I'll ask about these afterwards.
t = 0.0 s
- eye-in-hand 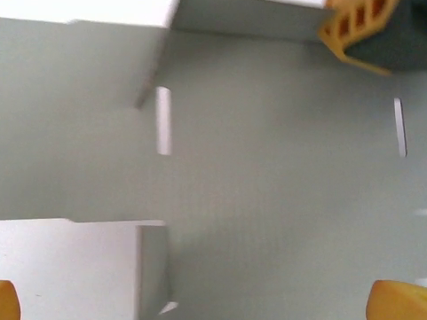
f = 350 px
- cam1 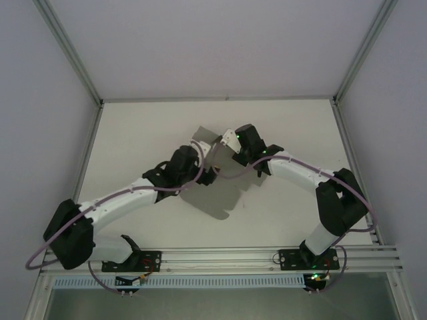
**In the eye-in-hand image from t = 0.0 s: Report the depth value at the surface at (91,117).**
16.1 centimetres

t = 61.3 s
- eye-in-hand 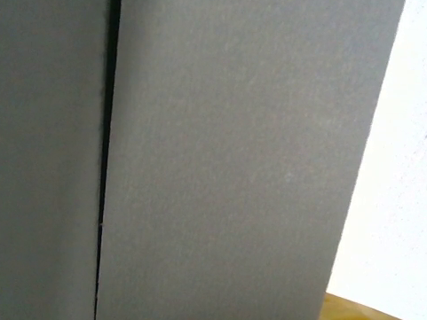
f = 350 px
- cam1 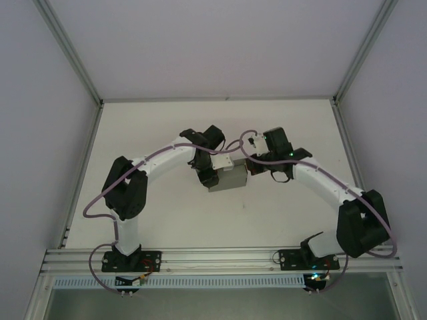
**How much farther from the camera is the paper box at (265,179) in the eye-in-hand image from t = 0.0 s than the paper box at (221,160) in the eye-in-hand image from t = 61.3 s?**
12.3 centimetres

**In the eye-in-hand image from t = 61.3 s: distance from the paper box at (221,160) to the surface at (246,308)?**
2.8 centimetres

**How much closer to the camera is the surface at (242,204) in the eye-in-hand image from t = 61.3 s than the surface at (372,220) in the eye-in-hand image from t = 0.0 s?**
13.7 centimetres

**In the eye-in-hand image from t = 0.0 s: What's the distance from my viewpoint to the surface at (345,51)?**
15.4 centimetres

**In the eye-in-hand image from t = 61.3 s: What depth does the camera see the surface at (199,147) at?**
5.9 centimetres

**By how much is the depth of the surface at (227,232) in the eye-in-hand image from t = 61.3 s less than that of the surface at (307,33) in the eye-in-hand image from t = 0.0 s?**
11.9 centimetres

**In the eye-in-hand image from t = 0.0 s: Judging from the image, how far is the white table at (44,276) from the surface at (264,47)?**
21.8 centimetres

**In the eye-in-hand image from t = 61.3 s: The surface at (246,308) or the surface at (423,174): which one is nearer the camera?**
the surface at (246,308)

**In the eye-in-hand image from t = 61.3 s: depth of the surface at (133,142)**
5.8 centimetres

